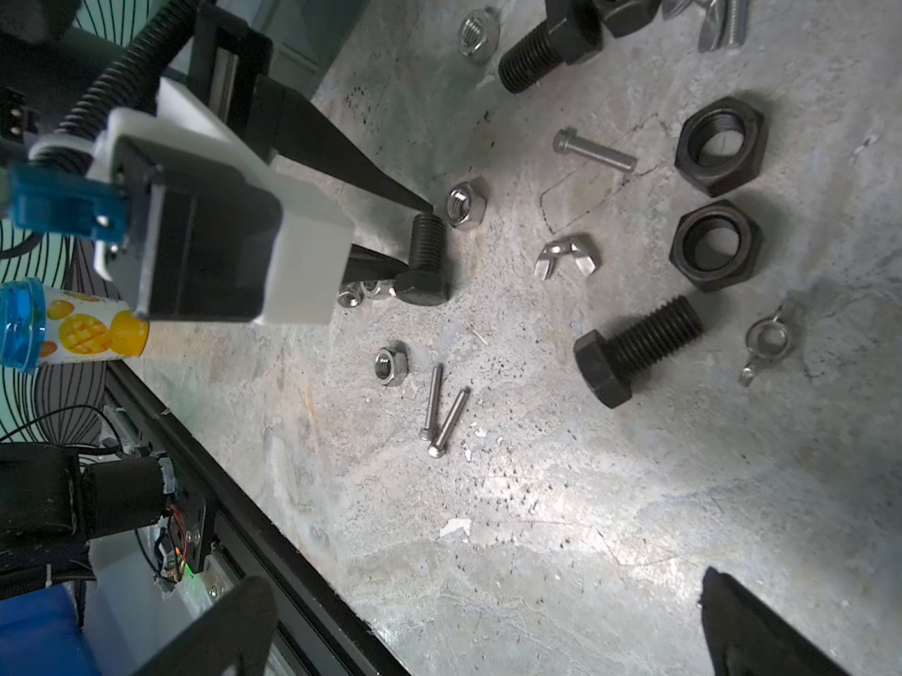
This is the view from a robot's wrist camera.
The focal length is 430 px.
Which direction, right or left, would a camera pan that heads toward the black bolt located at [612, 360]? right
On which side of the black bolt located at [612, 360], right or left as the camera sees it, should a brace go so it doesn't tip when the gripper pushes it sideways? right
